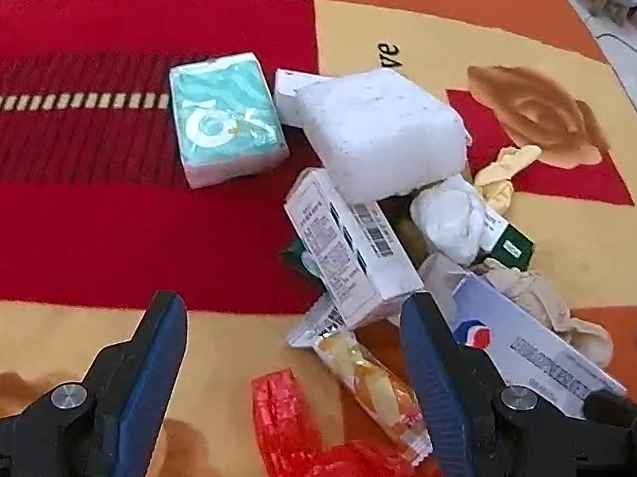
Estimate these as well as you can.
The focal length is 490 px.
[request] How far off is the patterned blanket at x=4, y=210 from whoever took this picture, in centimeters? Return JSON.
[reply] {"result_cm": 23.1}
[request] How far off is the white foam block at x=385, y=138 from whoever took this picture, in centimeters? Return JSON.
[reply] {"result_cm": 19.1}
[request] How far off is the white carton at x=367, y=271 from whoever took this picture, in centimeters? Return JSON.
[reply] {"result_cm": 20.6}
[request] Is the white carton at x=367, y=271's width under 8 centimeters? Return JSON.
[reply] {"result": true}
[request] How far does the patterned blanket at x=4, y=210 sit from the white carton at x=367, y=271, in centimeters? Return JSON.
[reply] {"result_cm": 18.9}
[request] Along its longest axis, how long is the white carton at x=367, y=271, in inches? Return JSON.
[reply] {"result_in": 3.0}
